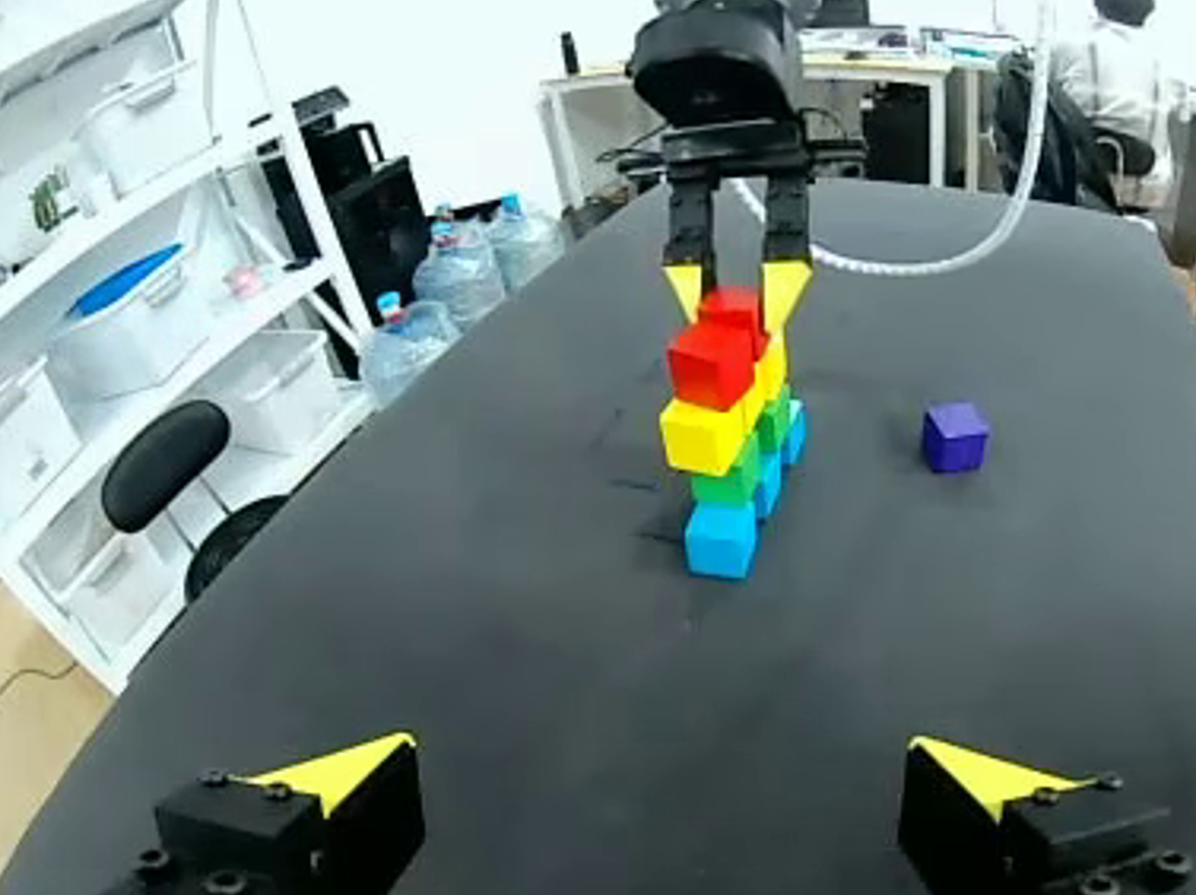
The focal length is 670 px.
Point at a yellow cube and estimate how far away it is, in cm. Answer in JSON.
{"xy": [702, 439], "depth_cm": 31.4}
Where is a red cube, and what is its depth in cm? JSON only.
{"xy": [709, 360], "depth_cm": 30.1}
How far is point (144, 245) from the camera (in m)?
1.396
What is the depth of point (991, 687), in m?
0.280
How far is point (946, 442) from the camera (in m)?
0.369
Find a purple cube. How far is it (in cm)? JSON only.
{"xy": [956, 433], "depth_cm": 36.8}
